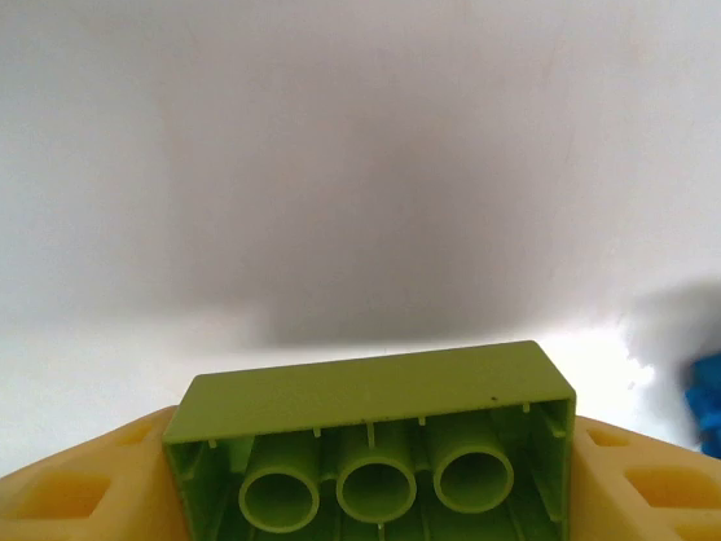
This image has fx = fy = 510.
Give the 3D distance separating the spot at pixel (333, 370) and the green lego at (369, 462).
Roughly 1.8 cm.
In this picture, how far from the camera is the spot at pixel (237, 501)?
Roughly 8.9 cm.
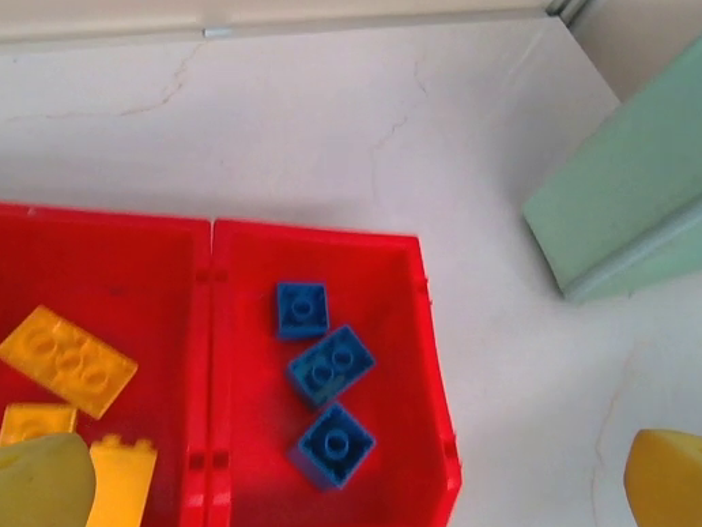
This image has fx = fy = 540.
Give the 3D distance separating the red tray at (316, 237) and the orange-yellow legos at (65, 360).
Roughly 14.8 cm.
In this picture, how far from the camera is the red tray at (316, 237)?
Roughly 30.2 cm.
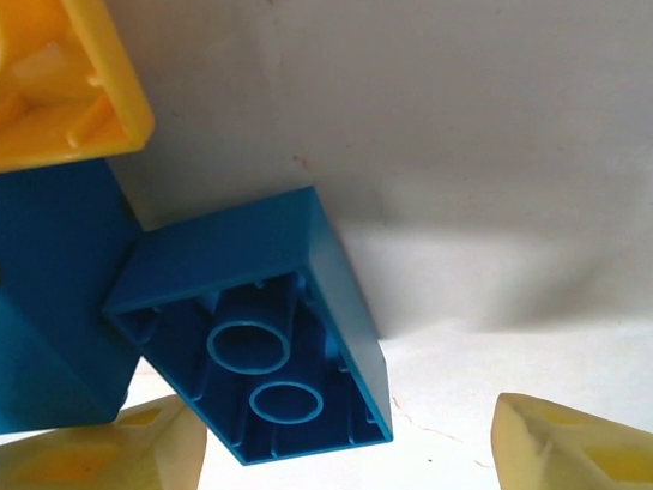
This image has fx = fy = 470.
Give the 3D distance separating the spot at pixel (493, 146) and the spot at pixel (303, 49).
Roughly 3.4 cm.
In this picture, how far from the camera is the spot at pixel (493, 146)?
Roughly 7.6 cm.
